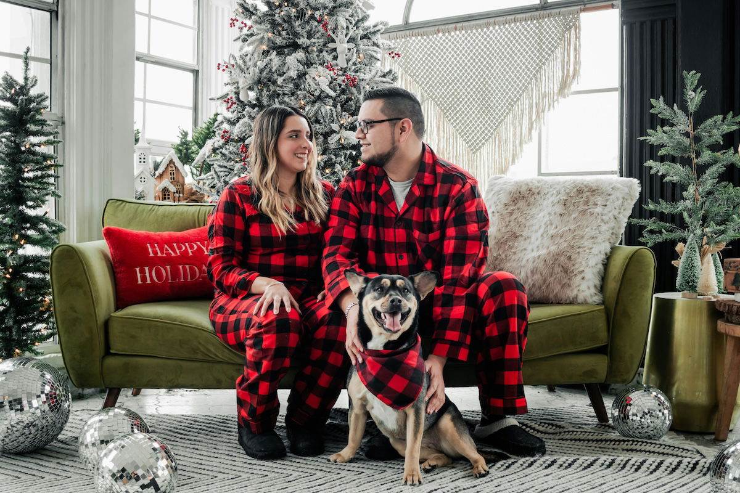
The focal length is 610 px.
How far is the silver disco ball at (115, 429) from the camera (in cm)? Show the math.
Opposite edges: (79, 456), (140, 414)
Real span ≈ 20.6 cm
Span in the image = √((140 - 79)² + (456 - 414)²) = 74 px
Depth = focal length · real span / span in the image = 610 · 20.6 / 74 = 169.8 cm
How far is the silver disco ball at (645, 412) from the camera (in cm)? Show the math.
Opposite edges: (611, 412), (672, 412)
Real span ≈ 20.8 cm
Span in the image = 672 - 611 = 61 px
Depth = focal length · real span / span in the image = 610 · 20.8 / 61 = 208.0 cm
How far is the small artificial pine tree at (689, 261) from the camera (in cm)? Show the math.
Opposite edges: (697, 230), (689, 292)
Real span ≈ 24.8 cm
Span in the image = √((697 - 689)² + (292 - 230)²) = 63 px
Depth = focal length · real span / span in the image = 610 · 24.8 / 63 = 240.1 cm
